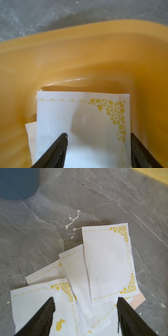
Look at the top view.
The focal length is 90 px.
Q1. To aim straight at the stationery paper near column 83, row 123, how far up or down in the gripper frame should the gripper travel?
A1. Up by 1.1 centimeters

Q2. What is the remaining forward travel for the fingers to reach the stationery paper near column 83, row 123?
A2. 0.7 centimeters

Q3. How far must the arm move sideways so the gripper is aligned with the stationery paper near column 83, row 123?
A3. Left by 1.3 centimeters

